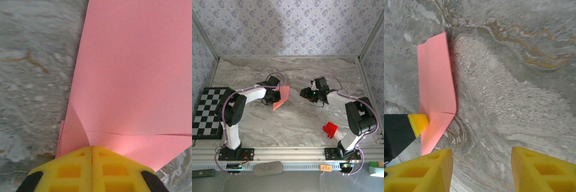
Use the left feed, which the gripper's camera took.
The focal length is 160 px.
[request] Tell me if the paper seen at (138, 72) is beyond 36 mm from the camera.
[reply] yes
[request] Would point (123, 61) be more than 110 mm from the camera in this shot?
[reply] no
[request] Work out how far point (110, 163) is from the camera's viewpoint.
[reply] 70 mm
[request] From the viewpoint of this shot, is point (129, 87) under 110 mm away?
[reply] yes
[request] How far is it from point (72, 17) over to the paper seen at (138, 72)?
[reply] 44 mm
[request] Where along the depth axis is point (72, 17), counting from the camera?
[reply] 73 mm
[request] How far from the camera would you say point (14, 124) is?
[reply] 77 mm
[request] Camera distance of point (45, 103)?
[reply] 79 mm
